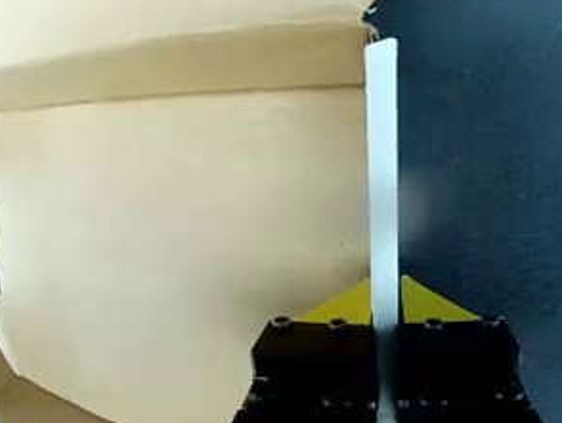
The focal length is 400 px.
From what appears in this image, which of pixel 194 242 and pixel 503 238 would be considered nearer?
pixel 503 238

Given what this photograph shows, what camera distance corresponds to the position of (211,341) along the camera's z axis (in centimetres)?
13.2

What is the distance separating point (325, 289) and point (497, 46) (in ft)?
0.291

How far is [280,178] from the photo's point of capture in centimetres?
11.5

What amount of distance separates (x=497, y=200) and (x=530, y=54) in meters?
0.045

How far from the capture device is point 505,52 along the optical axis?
3.78 inches

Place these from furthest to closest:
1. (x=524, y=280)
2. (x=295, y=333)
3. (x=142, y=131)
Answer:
(x=142, y=131) > (x=524, y=280) > (x=295, y=333)

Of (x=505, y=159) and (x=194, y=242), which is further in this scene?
(x=194, y=242)

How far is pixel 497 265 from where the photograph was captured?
4.11 inches

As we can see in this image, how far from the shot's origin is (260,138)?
0.376 feet

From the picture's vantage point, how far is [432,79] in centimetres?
10.4

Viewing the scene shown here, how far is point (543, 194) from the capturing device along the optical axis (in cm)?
9.8

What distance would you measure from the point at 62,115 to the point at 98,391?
0.375 feet

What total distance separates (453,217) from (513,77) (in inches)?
1.76

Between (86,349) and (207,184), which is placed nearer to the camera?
(207,184)

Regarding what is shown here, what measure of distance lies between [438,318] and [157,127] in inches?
3.90

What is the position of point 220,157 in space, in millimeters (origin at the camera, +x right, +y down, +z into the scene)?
(-18, -15, 120)

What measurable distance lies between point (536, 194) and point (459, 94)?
37 mm

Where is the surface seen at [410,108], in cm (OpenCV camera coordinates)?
(3.6, -2.9, 10.7)

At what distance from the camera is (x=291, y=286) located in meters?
0.122

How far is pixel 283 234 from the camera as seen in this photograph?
0.119 meters

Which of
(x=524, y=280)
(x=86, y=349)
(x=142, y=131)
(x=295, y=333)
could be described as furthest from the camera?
(x=86, y=349)

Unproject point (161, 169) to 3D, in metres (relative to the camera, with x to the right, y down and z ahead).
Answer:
(-0.039, -0.012, 0.127)
